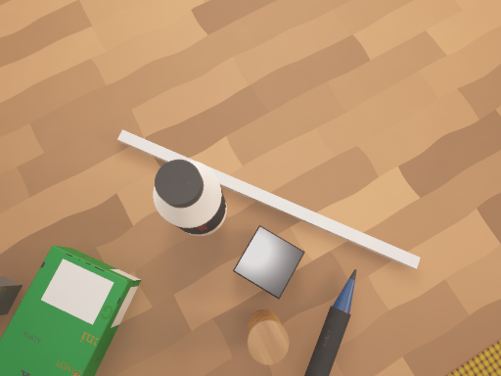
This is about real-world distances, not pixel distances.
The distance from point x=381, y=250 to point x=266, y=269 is 10.9 cm.
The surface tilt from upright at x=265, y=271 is 90 deg.
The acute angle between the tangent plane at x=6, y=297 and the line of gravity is 0 deg.
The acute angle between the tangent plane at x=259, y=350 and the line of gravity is 90 deg.
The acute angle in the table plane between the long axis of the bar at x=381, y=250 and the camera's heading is 66 deg.
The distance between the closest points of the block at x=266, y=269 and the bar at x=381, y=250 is 2.4 cm.
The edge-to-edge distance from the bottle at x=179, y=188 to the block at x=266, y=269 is 3.2 cm.
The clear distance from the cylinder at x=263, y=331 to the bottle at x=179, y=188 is 7.9 cm.
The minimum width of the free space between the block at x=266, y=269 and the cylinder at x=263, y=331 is 1.3 cm.
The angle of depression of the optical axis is 77 deg.
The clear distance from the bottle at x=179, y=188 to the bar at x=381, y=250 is 0.4 cm.
